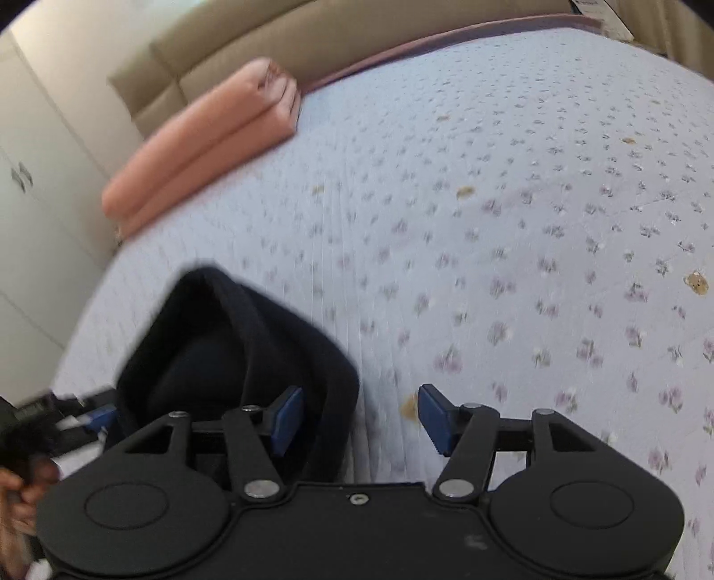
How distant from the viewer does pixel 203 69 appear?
3.101 feet

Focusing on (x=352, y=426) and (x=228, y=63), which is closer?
(x=352, y=426)

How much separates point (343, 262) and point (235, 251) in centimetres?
18.3

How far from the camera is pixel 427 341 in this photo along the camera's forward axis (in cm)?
21.4

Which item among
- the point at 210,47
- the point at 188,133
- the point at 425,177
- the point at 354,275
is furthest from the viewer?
the point at 210,47

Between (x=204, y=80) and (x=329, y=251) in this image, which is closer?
(x=329, y=251)

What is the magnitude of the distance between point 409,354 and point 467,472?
6.00 inches

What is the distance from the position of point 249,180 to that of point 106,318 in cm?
40.0

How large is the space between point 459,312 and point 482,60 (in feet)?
2.321

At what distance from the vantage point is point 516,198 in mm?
260

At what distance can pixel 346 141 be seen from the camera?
491 mm

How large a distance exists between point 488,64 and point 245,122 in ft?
1.902

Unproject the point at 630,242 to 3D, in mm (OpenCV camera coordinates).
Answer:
(198, -52, 185)

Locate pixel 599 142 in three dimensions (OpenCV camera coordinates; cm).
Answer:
(25.8, -18.7, 26.2)

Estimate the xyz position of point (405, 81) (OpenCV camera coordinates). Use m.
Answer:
(0.095, -0.523, 0.620)

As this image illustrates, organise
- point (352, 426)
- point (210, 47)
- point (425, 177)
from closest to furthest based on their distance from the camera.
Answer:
point (352, 426) < point (425, 177) < point (210, 47)

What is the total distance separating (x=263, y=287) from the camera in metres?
0.327

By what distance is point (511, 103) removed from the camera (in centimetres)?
38.0

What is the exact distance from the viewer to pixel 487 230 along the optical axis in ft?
0.822

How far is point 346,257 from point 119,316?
466 mm

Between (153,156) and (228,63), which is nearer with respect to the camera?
(153,156)

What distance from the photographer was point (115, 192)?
29.06 inches

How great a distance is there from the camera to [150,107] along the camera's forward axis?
1021 millimetres
